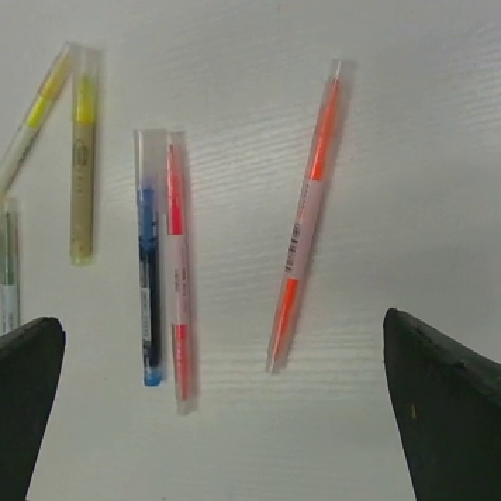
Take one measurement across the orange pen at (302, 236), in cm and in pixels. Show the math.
Physical size ≈ 15.3 cm
Edge pixels: (273, 371), (341, 60)
Apparent size = sqrt((341 - 273)^2 + (371 - 60)^2) = 318 px
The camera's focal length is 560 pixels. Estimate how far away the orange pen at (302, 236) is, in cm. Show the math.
Distance from the camera = focal length * physical size / apparent size = 560 * 15.3 / 318 = 26.9 cm
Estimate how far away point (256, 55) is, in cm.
26.0
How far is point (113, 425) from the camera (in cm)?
33.4
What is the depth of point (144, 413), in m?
0.323
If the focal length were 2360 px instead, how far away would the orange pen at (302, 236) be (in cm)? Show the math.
Distance from the camera = focal length * physical size / apparent size = 2360 * 15.3 / 318 = 113.5 cm
